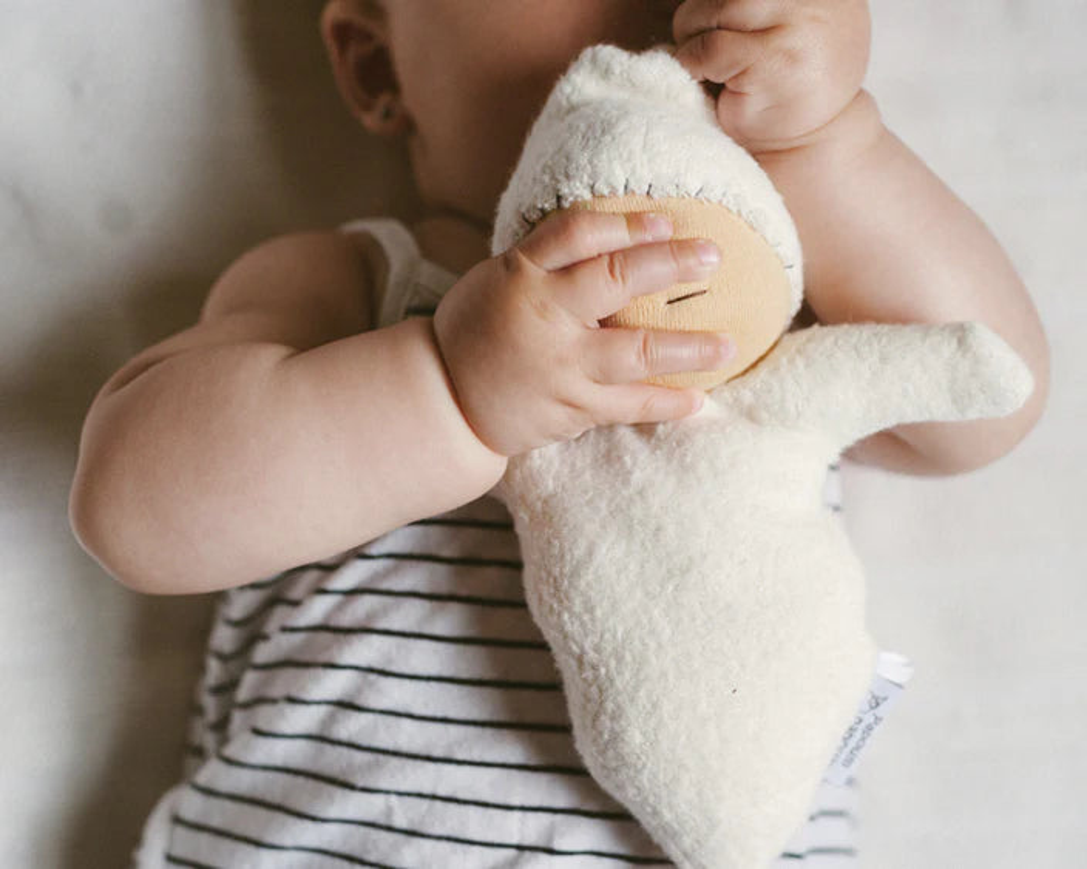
Determine the physical width of the toy's arm near (883, 378).
[A] 32 mm
[B] 237 mm
[C] 62 mm
[D] 121 mm
Answer:
A
What size is the toy's arm near (883, 378) along its longest edge?
[A] 175 mm
[B] 90 mm
Answer:
B
